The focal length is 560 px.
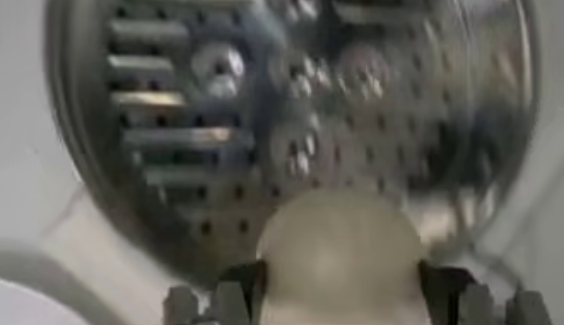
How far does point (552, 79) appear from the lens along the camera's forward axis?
23.06 inches

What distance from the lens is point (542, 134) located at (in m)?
0.586

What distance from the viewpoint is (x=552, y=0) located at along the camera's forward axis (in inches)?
22.86

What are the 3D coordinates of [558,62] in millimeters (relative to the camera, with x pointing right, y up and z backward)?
(301, 109, -586)

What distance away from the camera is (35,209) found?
1.569 ft

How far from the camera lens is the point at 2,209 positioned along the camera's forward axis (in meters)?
0.473

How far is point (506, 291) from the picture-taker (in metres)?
0.583

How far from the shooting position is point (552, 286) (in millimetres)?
575

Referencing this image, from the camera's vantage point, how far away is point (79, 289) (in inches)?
19.22

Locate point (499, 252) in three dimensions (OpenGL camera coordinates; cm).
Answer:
(23.1, -9.5, -58.0)

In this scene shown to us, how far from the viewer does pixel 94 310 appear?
0.492 meters

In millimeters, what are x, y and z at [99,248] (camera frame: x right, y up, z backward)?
(-154, -73, -490)
